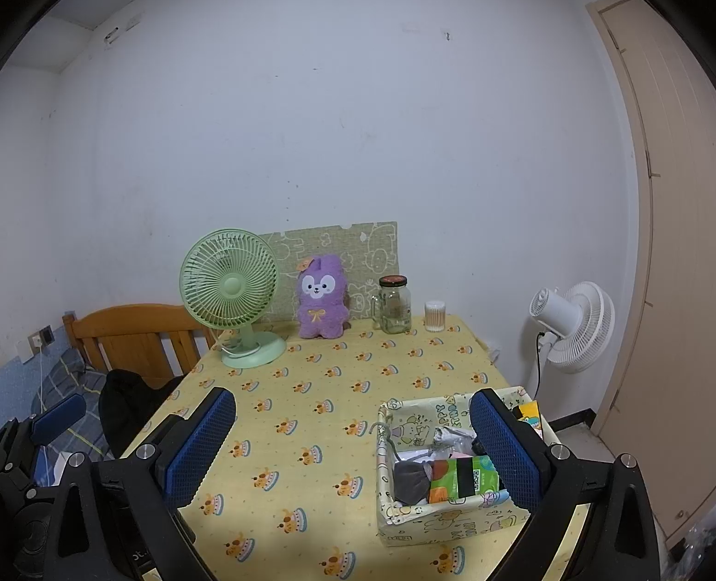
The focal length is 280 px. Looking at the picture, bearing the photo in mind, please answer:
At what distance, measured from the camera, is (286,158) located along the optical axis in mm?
726

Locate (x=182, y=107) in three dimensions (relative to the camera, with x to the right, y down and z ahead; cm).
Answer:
(-56.1, -61.2, 65.4)

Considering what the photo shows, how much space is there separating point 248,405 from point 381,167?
2.209 feet

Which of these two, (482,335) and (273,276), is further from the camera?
(482,335)

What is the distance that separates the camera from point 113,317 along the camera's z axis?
2.667 ft

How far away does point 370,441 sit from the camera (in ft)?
1.274

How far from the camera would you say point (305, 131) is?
0.705 m

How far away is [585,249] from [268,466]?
1.147 meters

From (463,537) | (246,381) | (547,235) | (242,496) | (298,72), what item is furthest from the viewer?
(547,235)

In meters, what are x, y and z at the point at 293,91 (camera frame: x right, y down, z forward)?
(-0.181, -0.585, 0.668)

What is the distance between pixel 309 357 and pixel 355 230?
0.367 m

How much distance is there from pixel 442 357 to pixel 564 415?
1.036 metres

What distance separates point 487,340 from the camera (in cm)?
88.5

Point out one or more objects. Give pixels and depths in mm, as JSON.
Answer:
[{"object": "patterned fabric basket", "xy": [400, 513], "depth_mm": 181}]

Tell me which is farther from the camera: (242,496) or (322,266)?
(322,266)

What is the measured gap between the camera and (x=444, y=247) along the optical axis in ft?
2.631

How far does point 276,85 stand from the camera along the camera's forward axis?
0.658 m

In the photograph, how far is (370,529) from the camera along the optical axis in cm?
24.0
